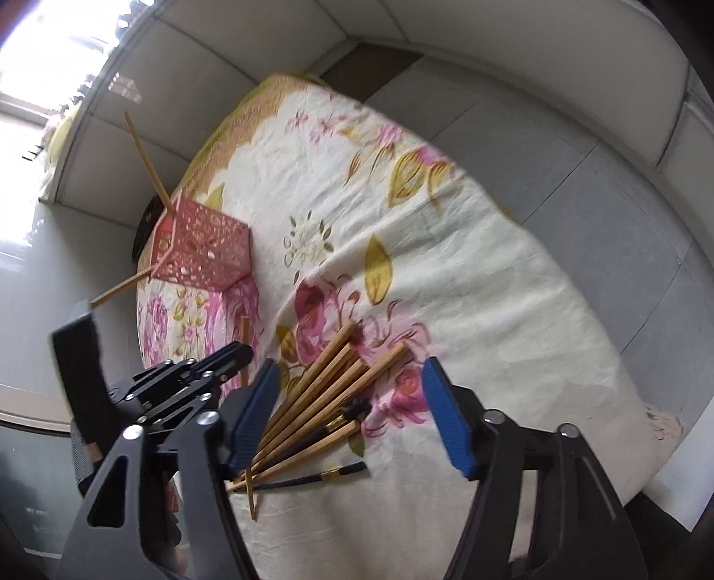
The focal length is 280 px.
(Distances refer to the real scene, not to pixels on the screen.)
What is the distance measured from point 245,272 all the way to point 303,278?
8.6 centimetres

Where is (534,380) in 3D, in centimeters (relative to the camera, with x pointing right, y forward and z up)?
(10.5, 12.8, -4.9)

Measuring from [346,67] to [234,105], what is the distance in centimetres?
45.5

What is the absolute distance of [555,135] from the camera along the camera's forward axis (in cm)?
39.2

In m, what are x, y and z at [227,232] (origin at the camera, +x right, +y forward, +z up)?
(-0.138, 0.278, 0.069)

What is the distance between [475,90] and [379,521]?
0.837 metres

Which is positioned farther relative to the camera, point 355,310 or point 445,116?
point 445,116

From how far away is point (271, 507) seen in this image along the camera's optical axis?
0.212m

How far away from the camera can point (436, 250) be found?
0.584 ft

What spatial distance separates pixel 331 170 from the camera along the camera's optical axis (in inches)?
9.96

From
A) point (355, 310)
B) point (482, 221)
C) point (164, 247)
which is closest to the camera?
point (482, 221)

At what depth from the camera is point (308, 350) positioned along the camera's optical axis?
0.737 ft

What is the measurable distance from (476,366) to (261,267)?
228 millimetres

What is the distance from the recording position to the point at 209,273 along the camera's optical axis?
26.8 centimetres

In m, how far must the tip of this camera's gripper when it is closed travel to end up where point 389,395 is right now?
0.063

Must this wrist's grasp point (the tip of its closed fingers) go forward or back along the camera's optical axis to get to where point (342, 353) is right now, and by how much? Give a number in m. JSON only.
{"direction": "forward", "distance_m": 0.071}

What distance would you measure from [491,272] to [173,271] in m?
0.286

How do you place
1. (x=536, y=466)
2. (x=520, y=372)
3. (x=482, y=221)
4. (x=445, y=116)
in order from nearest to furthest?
(x=536, y=466)
(x=520, y=372)
(x=482, y=221)
(x=445, y=116)

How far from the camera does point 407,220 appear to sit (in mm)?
189

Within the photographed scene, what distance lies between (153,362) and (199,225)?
1.164 ft

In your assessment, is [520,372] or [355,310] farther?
[355,310]

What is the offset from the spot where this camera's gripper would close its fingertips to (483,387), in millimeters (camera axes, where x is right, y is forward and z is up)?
(77, 15, -19)

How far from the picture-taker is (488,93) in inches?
19.23

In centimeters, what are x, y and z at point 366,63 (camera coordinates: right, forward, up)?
(5.0, 74.6, 85.5)

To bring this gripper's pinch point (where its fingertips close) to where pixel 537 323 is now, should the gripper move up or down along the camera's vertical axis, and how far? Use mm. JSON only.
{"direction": "up", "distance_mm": 20}

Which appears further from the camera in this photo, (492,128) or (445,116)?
(445,116)

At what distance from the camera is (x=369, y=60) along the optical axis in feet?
2.429
